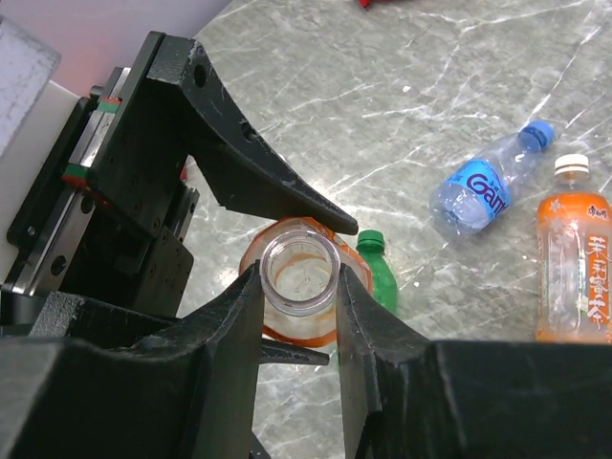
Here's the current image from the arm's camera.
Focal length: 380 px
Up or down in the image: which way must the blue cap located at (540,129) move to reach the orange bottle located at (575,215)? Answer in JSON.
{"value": "down"}

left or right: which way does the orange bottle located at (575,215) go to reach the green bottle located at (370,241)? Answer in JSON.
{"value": "left"}

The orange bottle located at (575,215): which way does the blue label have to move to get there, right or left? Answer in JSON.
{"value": "right"}

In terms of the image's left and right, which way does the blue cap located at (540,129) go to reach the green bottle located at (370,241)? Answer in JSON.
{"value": "left"}

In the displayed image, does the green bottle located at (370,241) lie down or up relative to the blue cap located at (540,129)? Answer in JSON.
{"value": "down"}

